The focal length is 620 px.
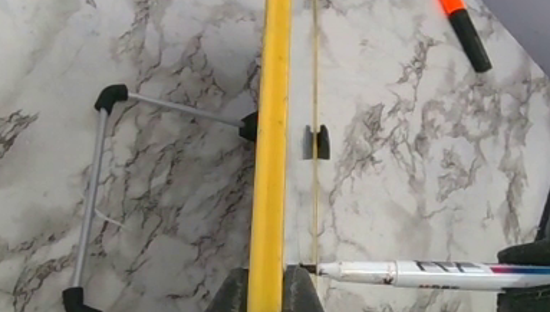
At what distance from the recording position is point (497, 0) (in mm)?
799

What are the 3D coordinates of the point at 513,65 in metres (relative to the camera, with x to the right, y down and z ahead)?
(0.287, -0.108, 0.745)

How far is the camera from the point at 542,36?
79.5cm

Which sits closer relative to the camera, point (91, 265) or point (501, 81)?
point (91, 265)

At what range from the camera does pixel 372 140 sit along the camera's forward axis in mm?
537

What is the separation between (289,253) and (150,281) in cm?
10.7

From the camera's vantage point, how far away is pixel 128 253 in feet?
1.206

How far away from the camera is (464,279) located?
0.222m

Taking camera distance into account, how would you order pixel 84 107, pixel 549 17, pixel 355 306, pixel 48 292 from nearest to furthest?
pixel 48 292 < pixel 84 107 < pixel 355 306 < pixel 549 17

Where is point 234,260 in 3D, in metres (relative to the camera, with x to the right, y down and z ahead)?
(-0.026, 0.069, 0.406)

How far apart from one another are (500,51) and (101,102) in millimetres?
518

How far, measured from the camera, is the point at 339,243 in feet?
1.516

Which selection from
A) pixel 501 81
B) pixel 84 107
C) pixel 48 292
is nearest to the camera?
pixel 48 292

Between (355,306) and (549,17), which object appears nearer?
(355,306)

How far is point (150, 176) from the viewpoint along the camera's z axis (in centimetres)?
40.0

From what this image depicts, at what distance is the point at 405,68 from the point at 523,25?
0.278 m

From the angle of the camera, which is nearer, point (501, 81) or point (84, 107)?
point (84, 107)

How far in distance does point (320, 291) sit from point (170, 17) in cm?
22.9

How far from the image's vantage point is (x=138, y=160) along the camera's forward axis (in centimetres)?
40.1

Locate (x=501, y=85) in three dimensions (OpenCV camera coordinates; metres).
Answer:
(0.259, -0.079, 0.705)

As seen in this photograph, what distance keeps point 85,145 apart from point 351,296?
0.689 ft

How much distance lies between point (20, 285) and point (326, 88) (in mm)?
300

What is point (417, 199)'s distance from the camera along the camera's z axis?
53.5 centimetres
